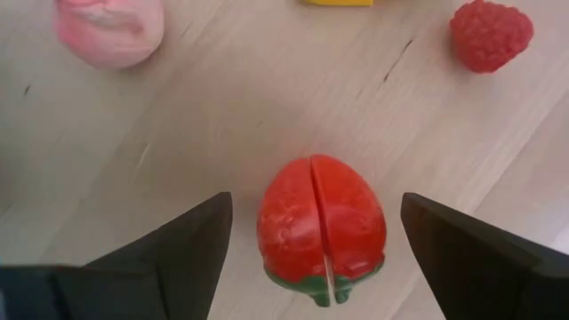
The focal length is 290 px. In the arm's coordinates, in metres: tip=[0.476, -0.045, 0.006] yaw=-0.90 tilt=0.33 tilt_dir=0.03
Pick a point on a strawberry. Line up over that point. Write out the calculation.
Strawberry: pixel (321, 228)
Spot straight below the gripper: (311, 206)
Gap right in the picture: about -0.004 m
Gap up in the picture: about 0.001 m
Picture right, in the arm's axes = (cos(yaw), sin(yaw)) = (cos(-0.90), sin(-0.90)) = (0.622, -0.783)
Picture up, in the arm's axes = (-sin(yaw), cos(yaw)) = (0.783, 0.622)
Move = gap right * picture right + gap up * picture up = -0.004 * (0.622, -0.783) + 0.001 * (0.783, 0.622) = (-0.002, 0.004) m
Target = tip + move = (0.476, -0.045) + (-0.002, 0.004) = (0.474, -0.041) m
Distance to move = sqrt((-0.002)^2 + 0.004^2) = 0.004 m
Lined up to begin with (within 0.02 m)? 0.004 < 0.02, so yes
